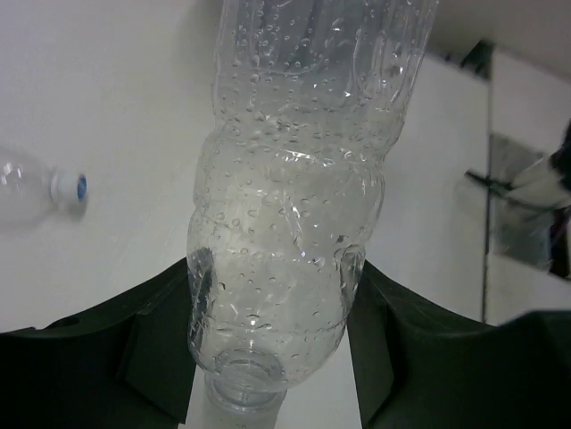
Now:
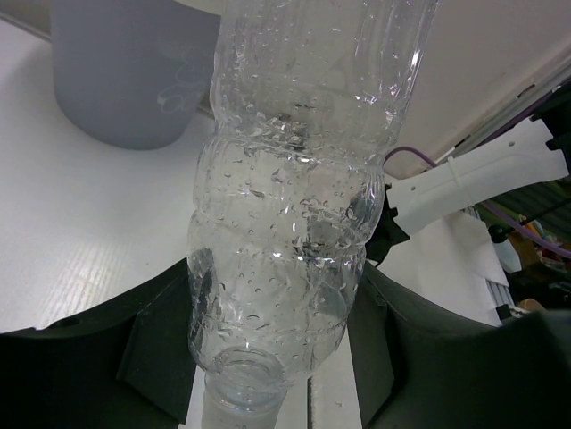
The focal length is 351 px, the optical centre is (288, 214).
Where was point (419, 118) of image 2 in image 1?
out of view
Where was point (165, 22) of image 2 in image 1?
out of view
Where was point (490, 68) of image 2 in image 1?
out of view
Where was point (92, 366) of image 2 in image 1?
on the gripper
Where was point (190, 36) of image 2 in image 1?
out of view
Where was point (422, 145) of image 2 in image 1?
out of view
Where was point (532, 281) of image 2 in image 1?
out of view
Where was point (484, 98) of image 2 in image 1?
out of view
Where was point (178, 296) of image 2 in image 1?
on the gripper
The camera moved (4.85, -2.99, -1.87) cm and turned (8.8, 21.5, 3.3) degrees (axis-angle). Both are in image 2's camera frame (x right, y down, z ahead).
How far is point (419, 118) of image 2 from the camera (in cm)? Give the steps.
Same point in image 1: out of view, so can't triangulate
Depth by eye: about 72.3 cm
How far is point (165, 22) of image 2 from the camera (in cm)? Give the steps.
Same point in image 1: out of view, so can't triangulate
Depth by eye: about 34.9 cm
